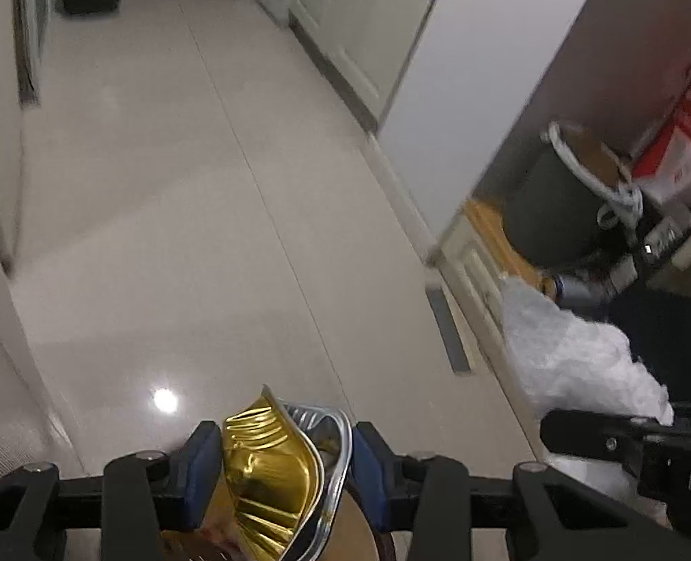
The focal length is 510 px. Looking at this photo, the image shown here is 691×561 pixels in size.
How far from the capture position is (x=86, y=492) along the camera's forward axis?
84 millimetres

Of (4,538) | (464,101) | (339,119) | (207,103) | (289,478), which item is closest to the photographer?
(4,538)

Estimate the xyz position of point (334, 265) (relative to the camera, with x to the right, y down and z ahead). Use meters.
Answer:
(-0.027, -0.038, 1.256)

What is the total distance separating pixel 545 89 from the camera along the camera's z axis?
3.123 ft

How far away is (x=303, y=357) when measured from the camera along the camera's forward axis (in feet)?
3.508

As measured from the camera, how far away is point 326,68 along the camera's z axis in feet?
5.873

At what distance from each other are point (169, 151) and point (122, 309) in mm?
535

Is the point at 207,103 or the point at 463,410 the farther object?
the point at 207,103

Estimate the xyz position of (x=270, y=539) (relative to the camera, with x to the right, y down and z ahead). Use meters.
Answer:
(-0.019, 0.070, 0.125)

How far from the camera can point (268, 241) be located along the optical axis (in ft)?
4.054

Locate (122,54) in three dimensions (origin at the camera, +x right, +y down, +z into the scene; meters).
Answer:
(-0.772, -0.830, 1.575)

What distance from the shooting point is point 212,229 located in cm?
120.2

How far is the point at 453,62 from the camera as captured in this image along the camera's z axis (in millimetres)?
1159

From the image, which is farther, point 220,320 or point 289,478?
point 220,320

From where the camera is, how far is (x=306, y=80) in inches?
69.61

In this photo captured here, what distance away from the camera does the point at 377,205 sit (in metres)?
1.443

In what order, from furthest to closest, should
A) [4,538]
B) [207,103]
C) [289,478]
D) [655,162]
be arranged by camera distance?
1. [207,103]
2. [655,162]
3. [289,478]
4. [4,538]

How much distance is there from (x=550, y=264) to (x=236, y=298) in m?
0.705

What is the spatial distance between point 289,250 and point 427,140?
0.469 m

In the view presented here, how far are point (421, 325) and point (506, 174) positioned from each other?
16.42 inches

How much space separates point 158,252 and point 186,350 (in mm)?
265

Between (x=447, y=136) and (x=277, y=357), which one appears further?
(x=447, y=136)

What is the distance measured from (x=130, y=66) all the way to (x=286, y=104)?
22.24 inches
